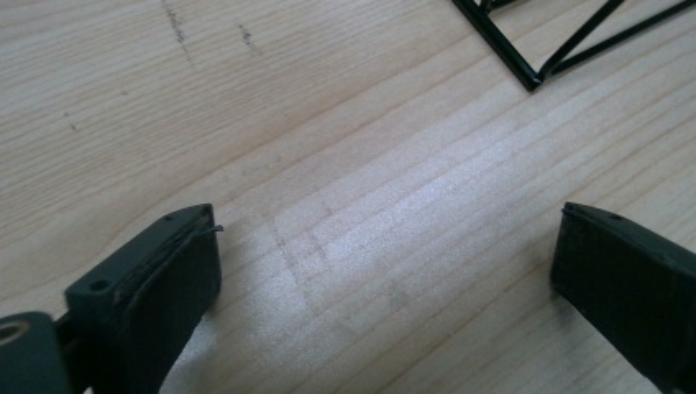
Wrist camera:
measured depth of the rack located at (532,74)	118 millimeters
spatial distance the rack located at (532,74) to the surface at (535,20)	27 millimeters
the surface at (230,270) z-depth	101 millimeters
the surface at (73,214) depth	107 millimeters
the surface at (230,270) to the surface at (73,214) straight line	52 millimeters
